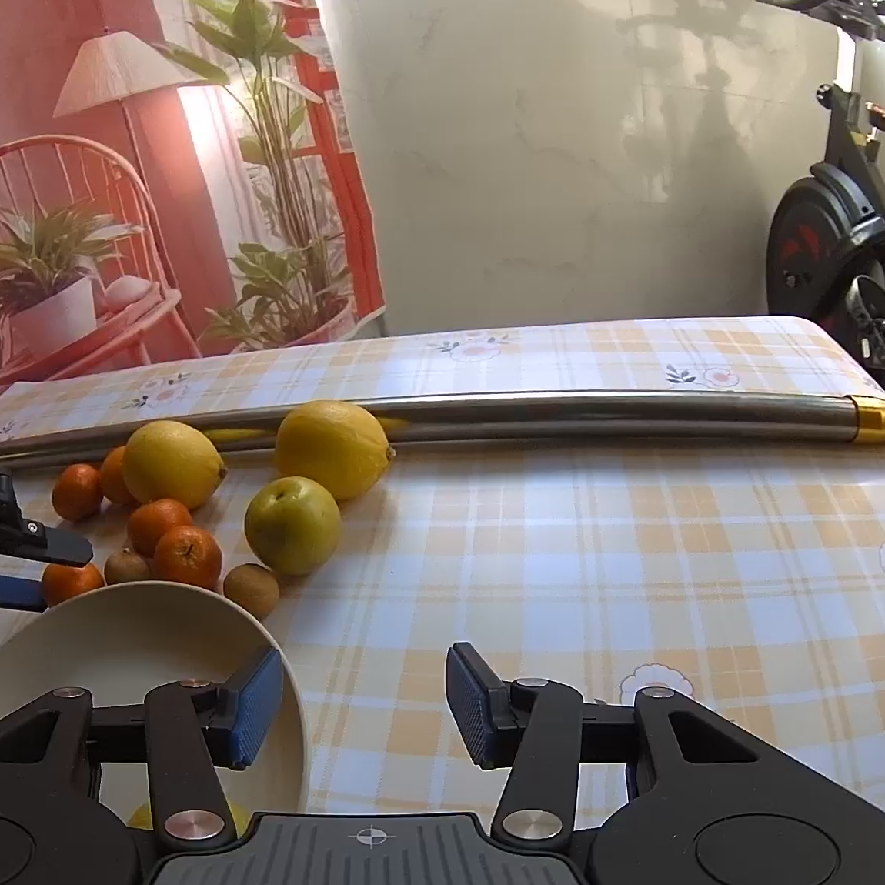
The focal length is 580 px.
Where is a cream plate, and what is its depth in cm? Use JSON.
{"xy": [119, 642], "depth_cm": 26.2}
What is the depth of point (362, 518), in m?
0.309
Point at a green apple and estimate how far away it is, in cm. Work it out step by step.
Location: (295, 513)
Opposite edges: (260, 490), (327, 558)
Apparent size = sqrt((327 - 260)**2 + (558 - 490)**2) = 95 px
True size ~ 4.5 cm
Depth = focal length * true size / apparent size = 580 * 4.5 / 95 = 27.5 cm
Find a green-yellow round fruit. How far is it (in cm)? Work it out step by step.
Location: (333, 444)
Opposite edges: (281, 423), (385, 469)
Apparent size = sqrt((385 - 281)**2 + (469 - 423)**2) = 114 px
True size ~ 6.1 cm
Depth = focal length * true size / apparent size = 580 * 6.1 / 114 = 31.0 cm
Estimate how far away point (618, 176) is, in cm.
105.9
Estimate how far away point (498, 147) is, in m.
1.075
